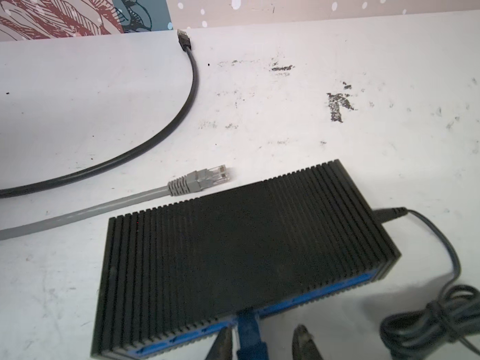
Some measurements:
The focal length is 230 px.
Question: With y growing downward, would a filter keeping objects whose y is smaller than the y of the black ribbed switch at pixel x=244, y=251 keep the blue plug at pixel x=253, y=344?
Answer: No.

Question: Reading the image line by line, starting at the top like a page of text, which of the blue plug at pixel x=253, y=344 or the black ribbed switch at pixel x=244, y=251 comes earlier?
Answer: The black ribbed switch.

